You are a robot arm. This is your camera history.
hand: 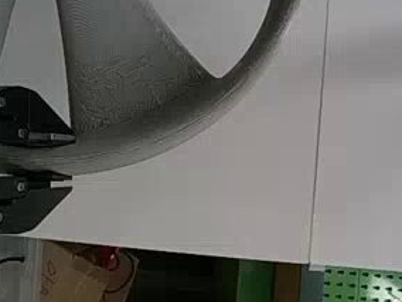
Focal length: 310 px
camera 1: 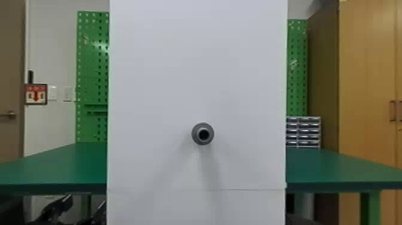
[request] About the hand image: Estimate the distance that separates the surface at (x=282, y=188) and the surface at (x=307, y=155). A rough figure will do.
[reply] 51 millimeters
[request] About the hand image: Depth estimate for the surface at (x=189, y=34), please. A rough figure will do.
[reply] 394 millimeters
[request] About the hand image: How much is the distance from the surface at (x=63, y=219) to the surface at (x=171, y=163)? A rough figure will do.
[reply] 156 millimeters
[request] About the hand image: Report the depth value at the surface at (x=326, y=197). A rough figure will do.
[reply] 377 millimeters
